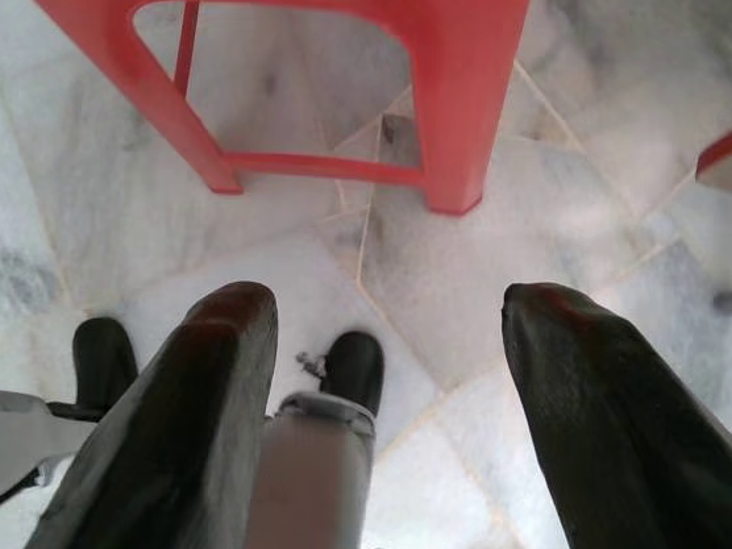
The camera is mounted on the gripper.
| Distance (pixel <292, 236>, pixel <389, 12>) (cm) | 41.5 |
| viewer distance to pixel <398, 154> (cm) | 64.0 |
| pixel <55, 445> camera range (cm) | 42.8 |
| pixel <292, 236> vs pixel <15, 453> farther | pixel <292, 236> |
| distance between pixel <55, 445> and pixel <225, 249> (cm) | 29.0 |
| viewer distance to pixel <225, 249> (cm) | 65.2 |
| measured depth of pixel <389, 12> (cm) | 25.2 |
| pixel <232, 66> depth from viewpoint (cm) | 65.7 |
